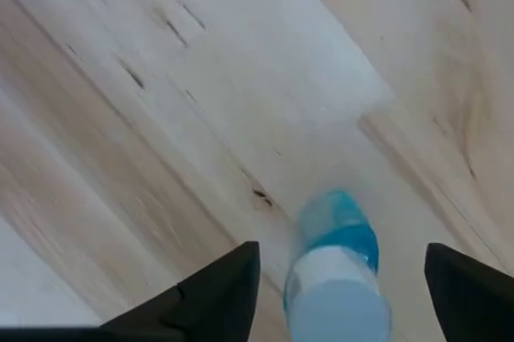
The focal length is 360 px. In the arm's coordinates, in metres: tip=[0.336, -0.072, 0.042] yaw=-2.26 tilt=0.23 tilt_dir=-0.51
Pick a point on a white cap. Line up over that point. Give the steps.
White cap: pixel (335, 280)
Going straight down, the gripper lands at: (344, 256)
Gap right in the picture ≈ -0.003 m
Gap up in the picture ≈ 0.005 m (as if seen from straight overhead; perspective puts the point's pixel below the landing spot)
Picture right, in the arm's axes = (cos(yaw), sin(yaw)) = (cos(-2.26), sin(-2.26)) = (-0.636, -0.772)
Picture up, in the arm's axes = (-sin(yaw), cos(yaw)) = (0.772, -0.636)
Move = gap right · picture right + gap up · picture up = -0.003 · (-0.636, -0.772) + 0.005 · (0.772, -0.636) = (0.006, -0.001) m
New position = tip + move = (0.336, -0.072) + (0.006, -0.001) = (0.342, -0.073) m
Distance to move = √(0.006² + (-0.001)²) = 0.006 m
Lined up before the move (within 0.02 m)? 0.006 < 0.02, so yes
